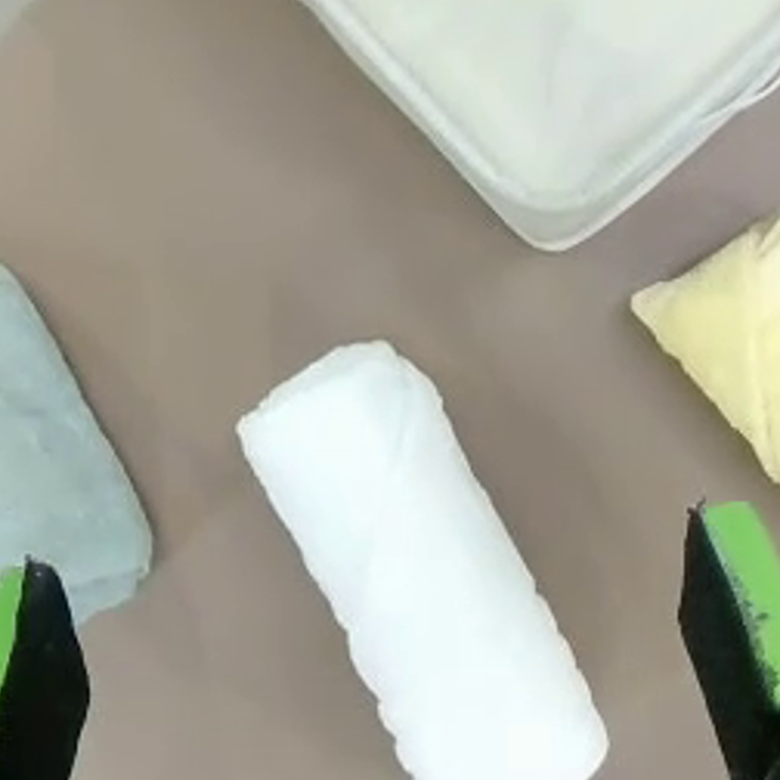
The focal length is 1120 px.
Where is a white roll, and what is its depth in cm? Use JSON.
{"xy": [462, 660], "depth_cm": 42.5}
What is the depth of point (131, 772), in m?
0.537
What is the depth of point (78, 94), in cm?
56.3
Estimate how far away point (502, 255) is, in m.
0.502
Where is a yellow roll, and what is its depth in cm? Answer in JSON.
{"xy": [778, 323], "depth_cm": 40.1}
